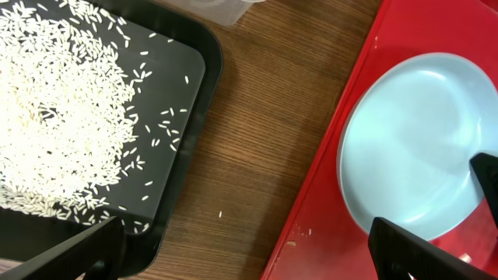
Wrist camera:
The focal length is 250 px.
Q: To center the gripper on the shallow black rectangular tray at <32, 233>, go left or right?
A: left
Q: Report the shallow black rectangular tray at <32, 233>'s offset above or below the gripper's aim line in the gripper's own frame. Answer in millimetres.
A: down by 72 millimetres
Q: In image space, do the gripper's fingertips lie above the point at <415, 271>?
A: yes
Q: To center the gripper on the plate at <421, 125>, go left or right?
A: right
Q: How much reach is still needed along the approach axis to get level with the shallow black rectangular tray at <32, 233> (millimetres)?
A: 66 millimetres
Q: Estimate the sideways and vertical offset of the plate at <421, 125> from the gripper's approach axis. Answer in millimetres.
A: right by 170 millimetres, down by 23 millimetres
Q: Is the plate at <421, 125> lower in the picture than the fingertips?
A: no
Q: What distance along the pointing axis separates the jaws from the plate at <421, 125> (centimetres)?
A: 16.0 centimetres
